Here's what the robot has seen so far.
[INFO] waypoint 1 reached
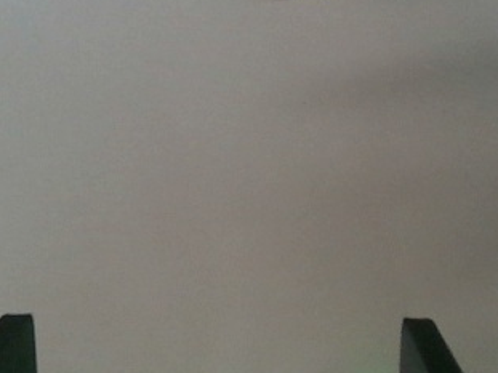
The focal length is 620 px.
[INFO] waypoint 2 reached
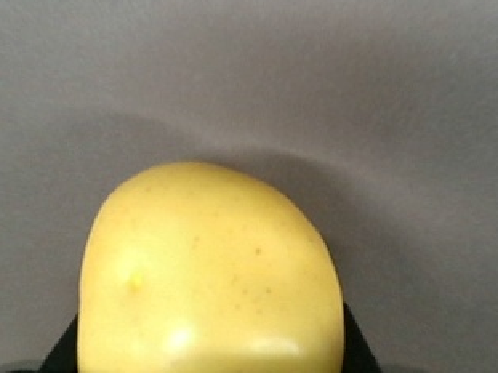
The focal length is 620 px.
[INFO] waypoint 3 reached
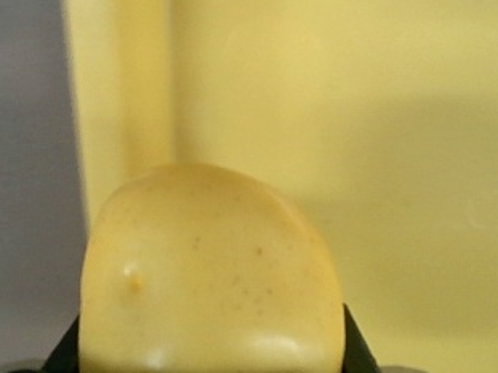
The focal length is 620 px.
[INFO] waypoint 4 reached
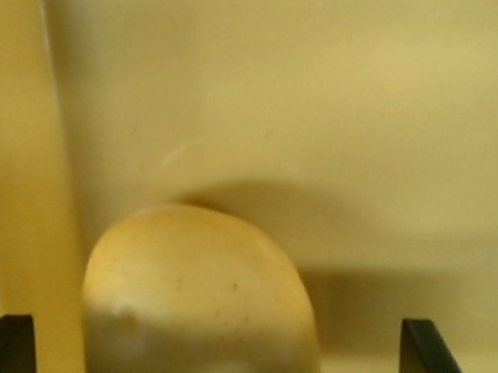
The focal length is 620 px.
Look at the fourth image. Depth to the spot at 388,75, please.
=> approximately 163mm
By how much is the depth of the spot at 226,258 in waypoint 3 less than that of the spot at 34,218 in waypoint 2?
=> 54mm
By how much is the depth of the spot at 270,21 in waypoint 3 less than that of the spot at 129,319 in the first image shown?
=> 481mm
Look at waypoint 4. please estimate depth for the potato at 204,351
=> approximately 149mm
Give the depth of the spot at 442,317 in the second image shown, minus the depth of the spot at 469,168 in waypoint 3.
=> -65mm
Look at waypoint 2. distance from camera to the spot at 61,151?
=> approximately 163mm
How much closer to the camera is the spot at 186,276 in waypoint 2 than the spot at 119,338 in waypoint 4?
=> 38mm
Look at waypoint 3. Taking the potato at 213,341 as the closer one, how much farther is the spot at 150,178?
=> approximately 22mm
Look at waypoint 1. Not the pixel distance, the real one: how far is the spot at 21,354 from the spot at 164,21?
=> approximately 465mm
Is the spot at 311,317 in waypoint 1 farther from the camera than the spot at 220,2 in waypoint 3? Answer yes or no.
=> yes
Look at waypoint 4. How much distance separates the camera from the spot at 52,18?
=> approximately 169mm
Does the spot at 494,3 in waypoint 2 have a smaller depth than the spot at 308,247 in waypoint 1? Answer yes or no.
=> yes
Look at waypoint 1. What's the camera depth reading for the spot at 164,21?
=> approximately 573mm
